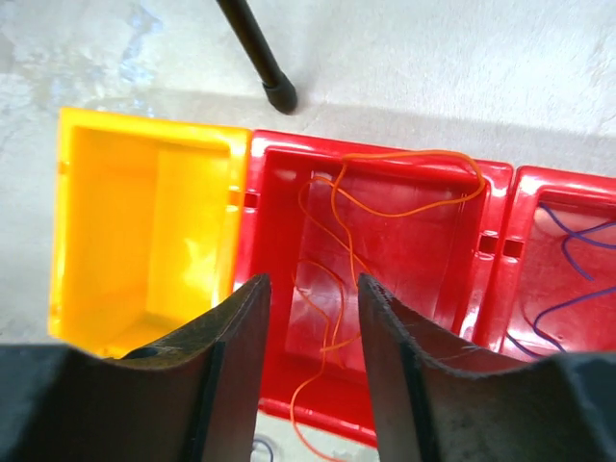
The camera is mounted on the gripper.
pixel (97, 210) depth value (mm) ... 240
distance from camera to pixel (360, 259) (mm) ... 253
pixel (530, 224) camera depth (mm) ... 156
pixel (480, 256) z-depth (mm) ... 163
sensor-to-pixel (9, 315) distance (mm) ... 353
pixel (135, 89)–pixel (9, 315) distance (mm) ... 248
